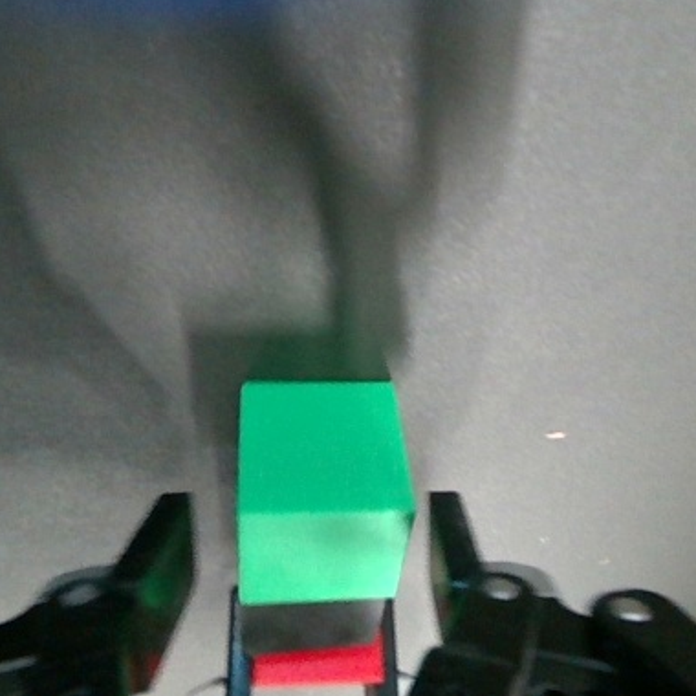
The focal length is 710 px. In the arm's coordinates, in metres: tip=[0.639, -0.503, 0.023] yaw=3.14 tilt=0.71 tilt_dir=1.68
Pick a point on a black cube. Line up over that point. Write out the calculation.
Black cube: at (314, 629)
Going straight down, the gripper lands at: (311, 560)
Gap right in the image ≈ -0.001 m
Gap up in the image ≈ -0.013 m
Image right, in the arm's axes = (cos(yaw), sin(yaw)) = (cos(3.14), sin(3.14)) = (-1.000, 0.002)
Image up, in the arm's axes = (-sin(yaw), cos(yaw)) = (-0.002, -1.000)
Move = gap right · image right + gap up · image up = -0.001 · (-1.000, 0.002) + (-0.013) · (-0.002, -1.000) = (0.001, 0.013) m
Goal = tip + move = (0.639, -0.503) + (0.001, 0.013) = (0.640, -0.490) m
Distance to move = √(0.001² + 0.013²) = 0.013 m
Lined up to begin with (within 0.02 m)? 0.013 < 0.02, so yes
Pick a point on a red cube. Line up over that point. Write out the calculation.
Red cube: at (314, 671)
Going straight down, the gripper lands at: (311, 560)
Gap right in the image ≈ -0.002 m
Gap up in the image ≈ -0.028 m
Image right, in the arm's axes = (cos(yaw), sin(yaw)) = (cos(3.14), sin(3.14)) = (-1.000, 0.002)
Image up, in the arm's axes = (-sin(yaw), cos(yaw)) = (-0.002, -1.000)
Move = gap right · image right + gap up · image up = -0.002 · (-1.000, 0.002) + (-0.028) · (-0.002, -1.000) = (0.002, 0.028) m
Goal = tip + move = (0.639, -0.503) + (0.002, 0.028) = (0.641, -0.475) m
Distance to move = √(0.002² + 0.028²) = 0.028 m
Lined up to begin with (within 0.02 m)? 0.028 ≥ 0.02, so no
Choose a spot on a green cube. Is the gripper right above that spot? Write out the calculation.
Green cube: at (323, 475)
Going straight down, the gripper lands at: (311, 560)
Gap right in the image ≈ 0.005 m
Gap up in the image ≈ 0.036 m
Image right, in the arm's axes = (cos(yaw), sin(yaw)) = (cos(3.14), sin(3.14)) = (-1.000, 0.002)
Image up, in the arm's axes = (-sin(yaw), cos(yaw)) = (-0.002, -1.000)
Move = gap right · image right + gap up · image up = 0.005 · (-1.000, 0.002) + 0.036 · (-0.002, -1.000) = (-0.005, -0.036) m
Goal = tip + move = (0.639, -0.503) + (-0.005, -0.036) = (0.634, -0.539) m
Distance to move = √((-0.005)² + (-0.036)²) = 0.036 m
Lined up (within 0.02 m)? 0.036 ≥ 0.02, so no
